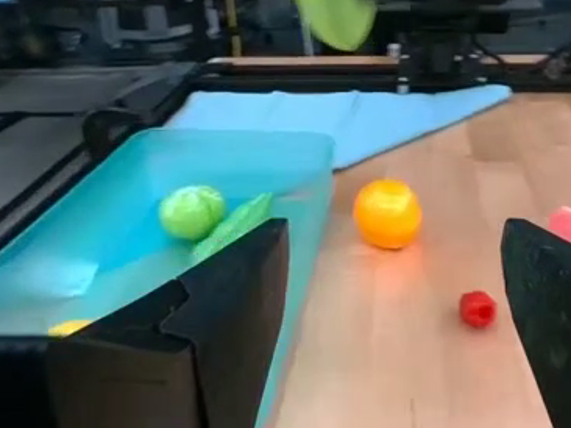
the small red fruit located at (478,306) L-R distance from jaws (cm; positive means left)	-7.1
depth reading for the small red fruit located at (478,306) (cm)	33.0
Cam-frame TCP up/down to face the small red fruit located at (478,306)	down
